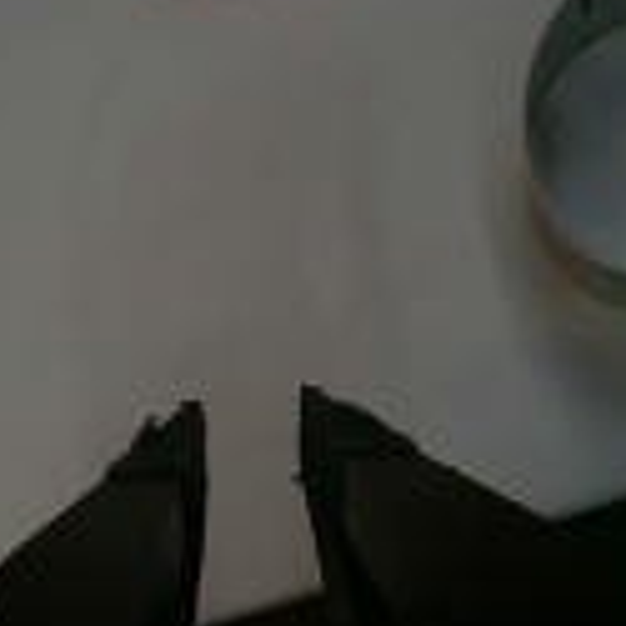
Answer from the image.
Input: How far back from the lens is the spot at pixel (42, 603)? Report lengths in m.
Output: around 0.078m
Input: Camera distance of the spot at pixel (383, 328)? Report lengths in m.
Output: around 0.203m
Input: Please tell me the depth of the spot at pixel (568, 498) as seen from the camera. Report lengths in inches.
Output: around 7.4in
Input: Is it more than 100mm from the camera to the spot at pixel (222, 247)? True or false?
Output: true
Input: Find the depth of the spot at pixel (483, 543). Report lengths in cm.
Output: around 9.0cm
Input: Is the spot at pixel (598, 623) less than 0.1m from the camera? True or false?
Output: true
